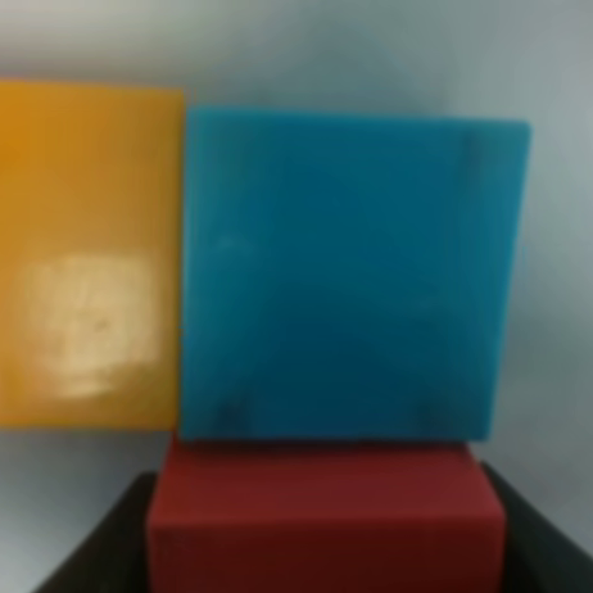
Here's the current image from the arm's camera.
The real width of the blue block at x=348, y=238 is roughly 41 mm.
The vector from the red block at x=263, y=532 to the orange block at x=23, y=204 has a length of 50 mm.
Looking through the camera, the blue block at x=348, y=238 is about 97 mm away.
